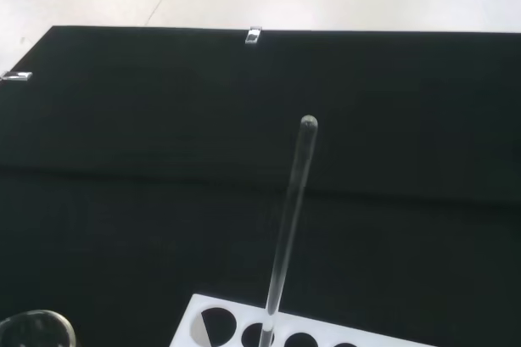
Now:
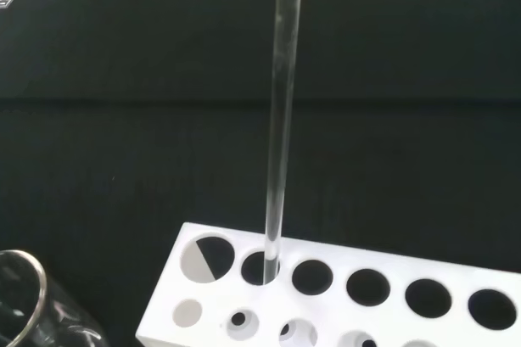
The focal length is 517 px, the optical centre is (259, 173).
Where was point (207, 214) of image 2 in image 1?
[205, 284]
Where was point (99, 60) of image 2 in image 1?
[112, 137]
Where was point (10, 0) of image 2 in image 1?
[30, 74]
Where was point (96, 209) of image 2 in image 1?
[104, 275]
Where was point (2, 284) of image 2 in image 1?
[30, 340]
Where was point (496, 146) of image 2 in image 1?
[456, 240]
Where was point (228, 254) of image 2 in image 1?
[229, 322]
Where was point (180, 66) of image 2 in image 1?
[185, 148]
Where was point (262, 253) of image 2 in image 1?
[260, 324]
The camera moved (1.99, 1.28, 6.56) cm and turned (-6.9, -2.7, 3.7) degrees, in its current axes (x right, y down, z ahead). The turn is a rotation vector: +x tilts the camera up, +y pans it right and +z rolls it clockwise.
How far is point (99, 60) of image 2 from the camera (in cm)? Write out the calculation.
Same point in image 1: (112, 137)
Lens distortion: small
Corrected for the turn = (112, 137) rotated by (6.9, 2.7, -3.7) degrees = (132, 83)
Shift in x = 132 - 99 = 33 px
Pixels from centre = 132 - 259 = -127 px
Depth = (focal length × move right - pixels from centre × move ahead) / shift = (517 × 1.99 - (-127) × 6.56) / 33 = (1028.83 - (-833.12)) / 33 = 1861.95 / 33 = 56.4 cm
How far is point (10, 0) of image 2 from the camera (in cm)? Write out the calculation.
Same point in image 1: (30, 74)
Lens distortion: small
Corrected for the turn = (30, 74) rotated by (6.9, 2.7, -3.7) degrees = (45, 25)
Shift in x = 45 - 10 = 35 px
Pixels from centre = 45 - 259 = -214 px
Depth = (focal length × move right - pixels from centre × move ahead) / shift = (517 × 1.99 - (-214) × 6.56) / 35 = (1028.83 - (-1403.84)) / 35 = 2432.67 / 35 = 69.5 cm
